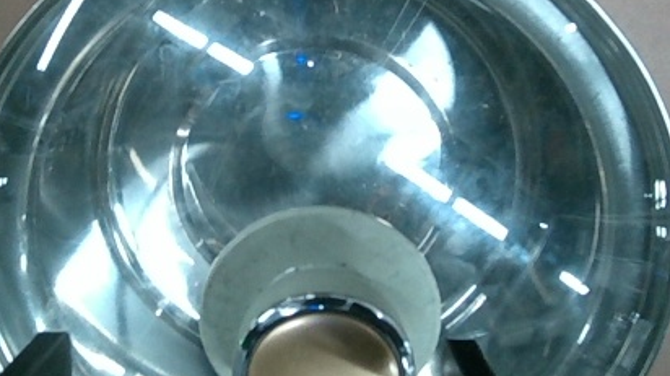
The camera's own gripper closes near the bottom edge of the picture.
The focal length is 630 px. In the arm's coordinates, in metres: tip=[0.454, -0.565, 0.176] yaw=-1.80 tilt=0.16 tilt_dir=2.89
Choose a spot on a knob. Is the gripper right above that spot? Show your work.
Knob: at (324, 360)
Where the gripper would land: (258, 370)
Gap right in the picture ≈ 0.016 m
Gap up in the picture ≈ 0.013 m
Picture right, in the arm's axes = (cos(yaw), sin(yaw)) = (cos(-1.80), sin(-1.80)) = (-0.227, -0.974)
Picture up, in the arm's axes = (-sin(yaw), cos(yaw)) = (0.974, -0.227)
Move = gap right × picture right + gap up × picture up = 0.016 × (-0.227, -0.974) + 0.013 × (0.974, -0.227) = (0.009, -0.019) m
Goal = tip + move = (0.454, -0.565) + (0.009, -0.019) = (0.463, -0.584) m
Distance to move = √(0.009² + (-0.019)²) = 0.021 m
Lined up (within 0.02 m)? 0.021 ≥ 0.02, so no
